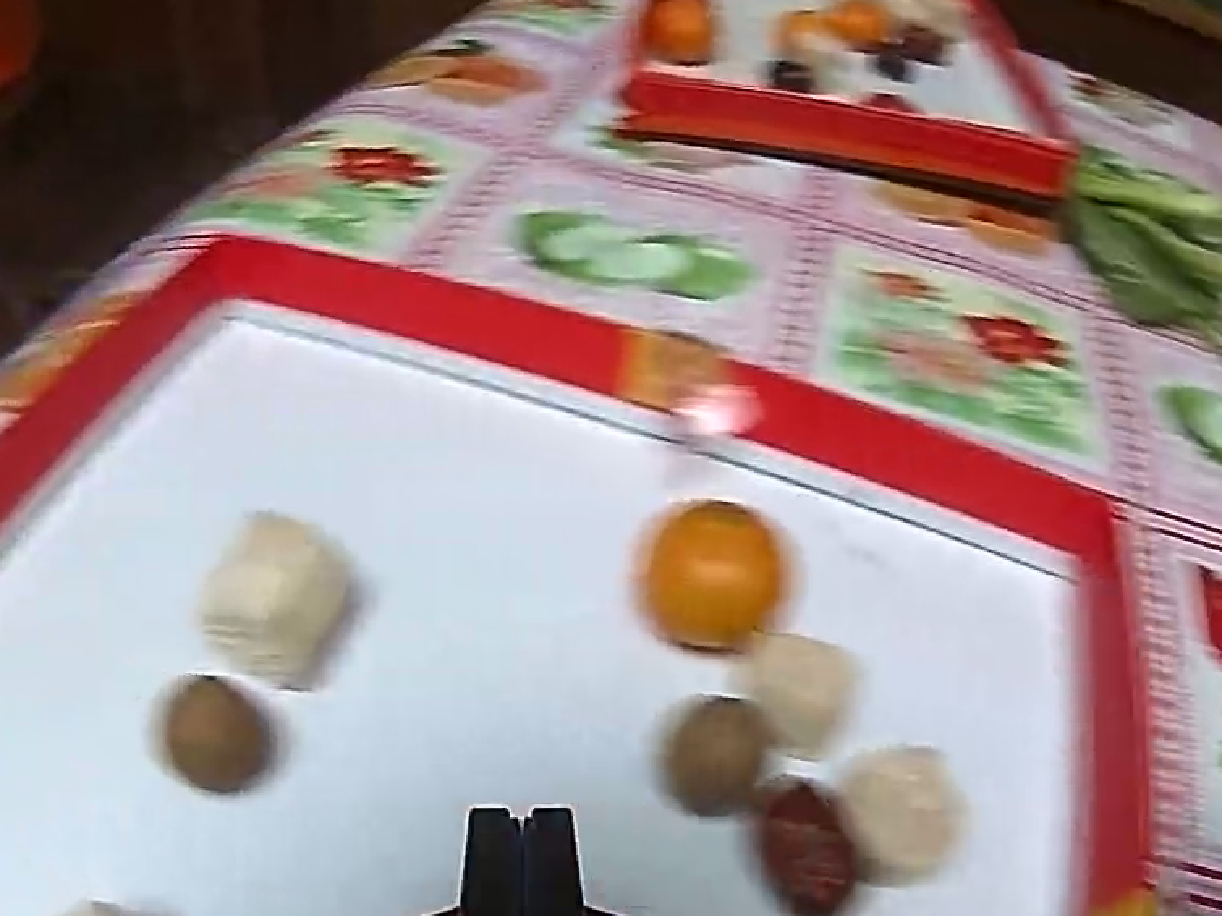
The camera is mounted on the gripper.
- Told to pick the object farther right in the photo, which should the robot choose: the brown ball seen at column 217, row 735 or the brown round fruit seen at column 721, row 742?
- the brown round fruit
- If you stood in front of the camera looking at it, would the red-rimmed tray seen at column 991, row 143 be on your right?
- no
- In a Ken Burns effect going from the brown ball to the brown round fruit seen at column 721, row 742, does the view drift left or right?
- right
